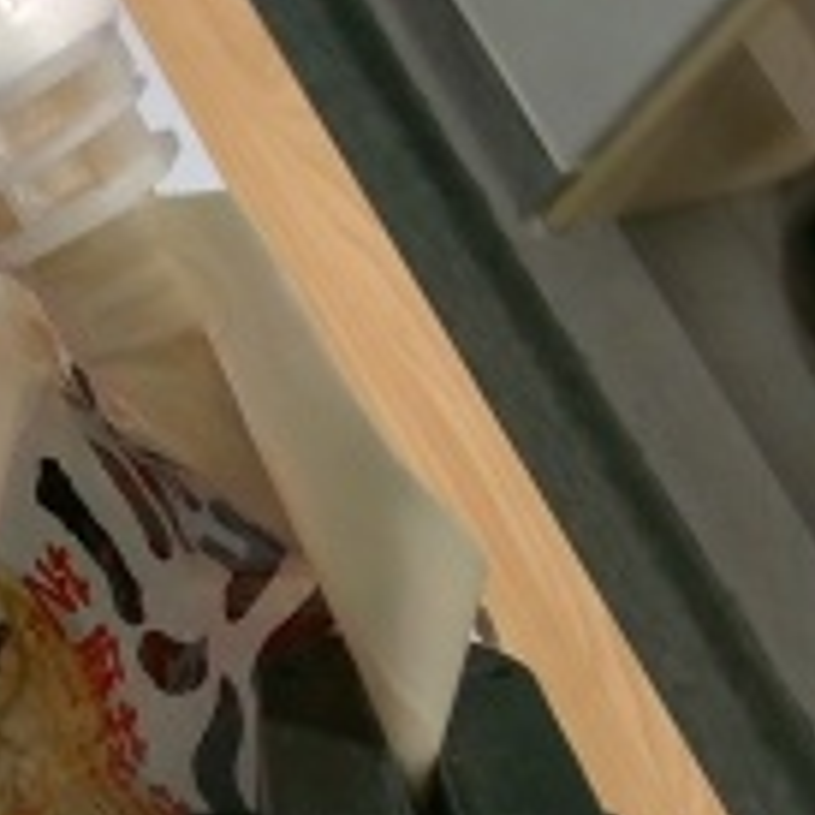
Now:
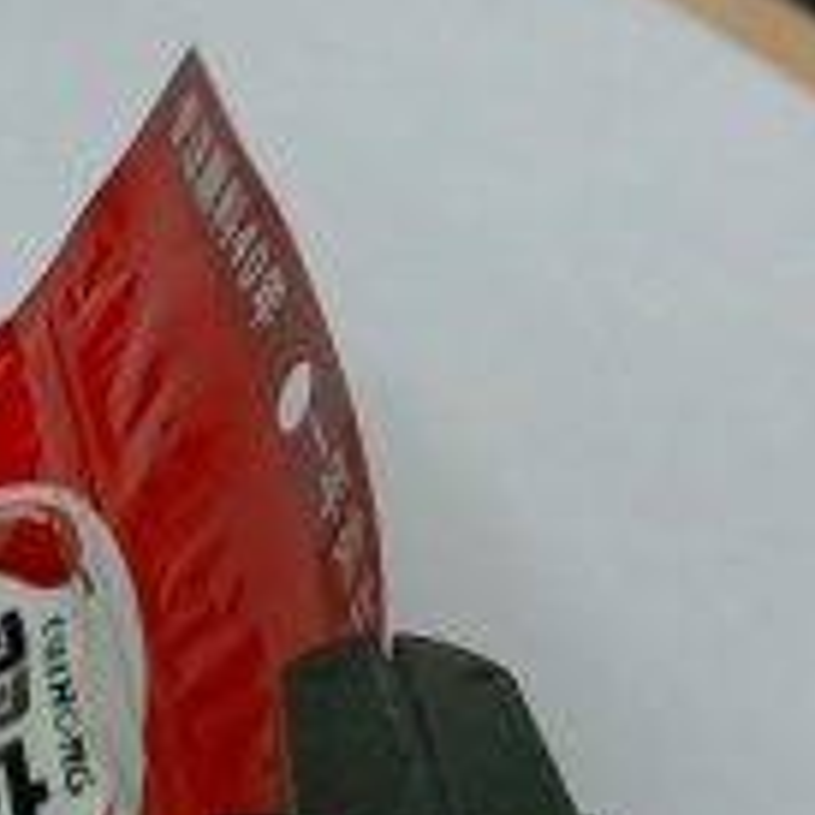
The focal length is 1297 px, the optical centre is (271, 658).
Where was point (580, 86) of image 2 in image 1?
hidden
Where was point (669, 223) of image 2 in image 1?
hidden
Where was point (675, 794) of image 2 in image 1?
out of view
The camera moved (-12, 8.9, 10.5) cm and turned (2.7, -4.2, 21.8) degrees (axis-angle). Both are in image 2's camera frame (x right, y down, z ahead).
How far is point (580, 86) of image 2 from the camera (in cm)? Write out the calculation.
Same point in image 1: hidden, so can't triangulate
Depth ≈ 35.2 cm
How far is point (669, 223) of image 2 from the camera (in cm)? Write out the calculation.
Same point in image 1: hidden, so can't triangulate
Depth ≈ 32.4 cm
